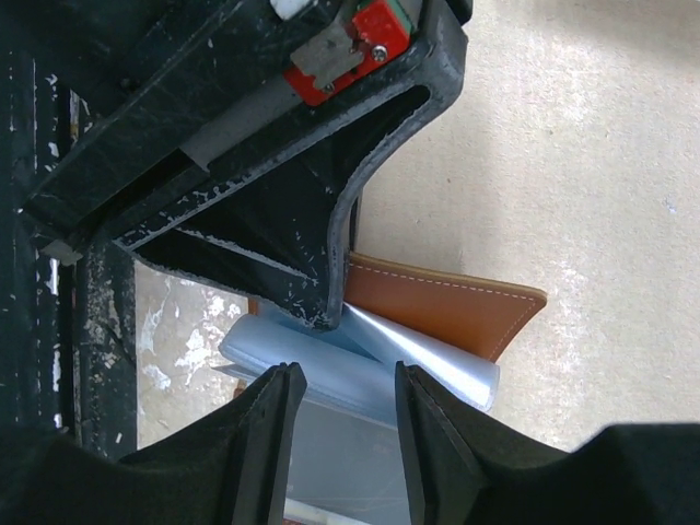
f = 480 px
Q: Which one's nearer, the surface at column 566, row 255 or the surface at column 326, row 55? Reply in plain English.
A: The surface at column 326, row 55 is nearer.
Q: Depth to the surface at column 102, row 39, please. Reply in plain English.
A: Its depth is about 80 millimetres.
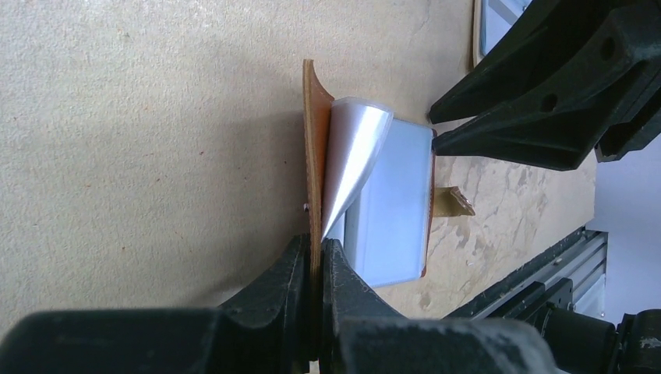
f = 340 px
Q: Which one's nearer, the surface at column 621, row 311 or the surface at column 147, row 280? Reply in plain English.
A: The surface at column 147, row 280 is nearer.
Q: Depth to the surface at column 83, row 44, please. Reply in plain English.
A: Its depth is about 111 millimetres.
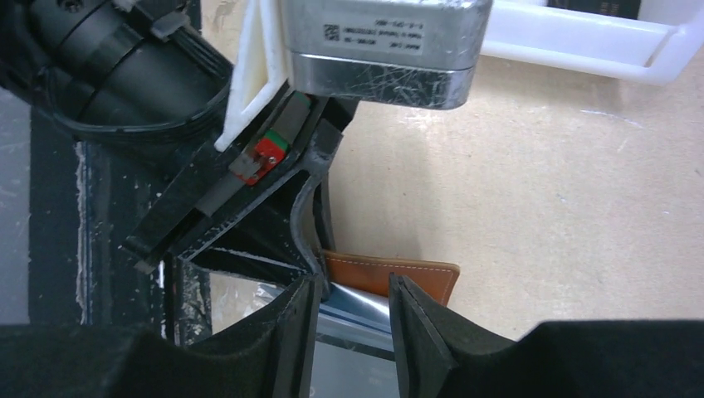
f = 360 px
Q: Which one's nearer, the surface at column 623, row 223 or the surface at column 149, row 220? Reply in plain English.
A: The surface at column 149, row 220 is nearer.
Q: Depth to the surface at column 224, row 31, please. Reply in plain English.
A: Its depth is about 266 millimetres.
